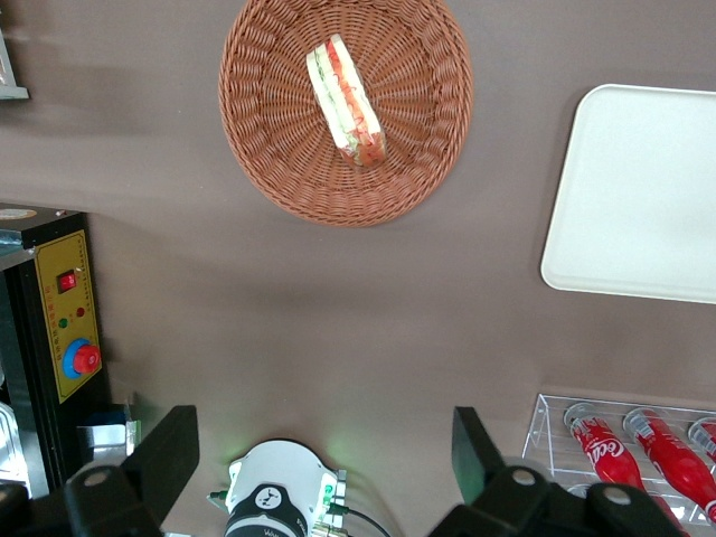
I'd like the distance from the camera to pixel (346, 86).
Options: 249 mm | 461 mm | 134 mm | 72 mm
461 mm
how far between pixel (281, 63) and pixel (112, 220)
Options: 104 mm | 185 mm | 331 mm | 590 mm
331 mm
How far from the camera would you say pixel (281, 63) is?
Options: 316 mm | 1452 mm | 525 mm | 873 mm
525 mm
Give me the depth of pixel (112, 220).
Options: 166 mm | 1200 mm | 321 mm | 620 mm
620 mm
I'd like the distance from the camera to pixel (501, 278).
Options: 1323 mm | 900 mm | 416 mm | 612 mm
612 mm
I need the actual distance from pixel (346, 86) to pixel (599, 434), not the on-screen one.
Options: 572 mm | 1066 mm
572 mm
